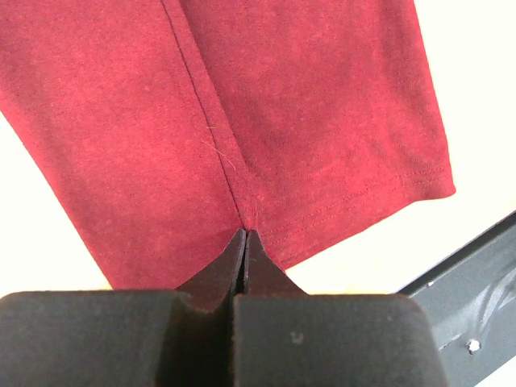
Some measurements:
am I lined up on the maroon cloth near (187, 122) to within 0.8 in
Nope
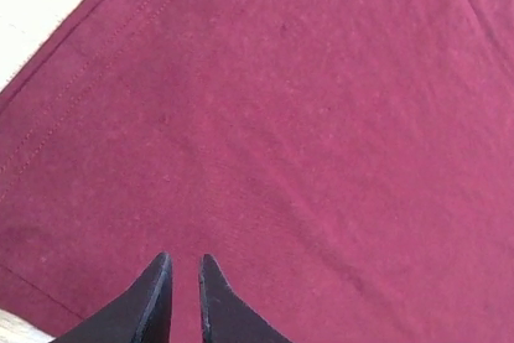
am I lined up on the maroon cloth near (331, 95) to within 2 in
Nope
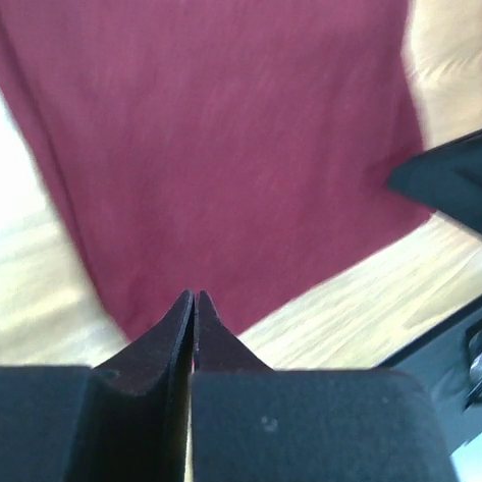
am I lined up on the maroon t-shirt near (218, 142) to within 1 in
Yep
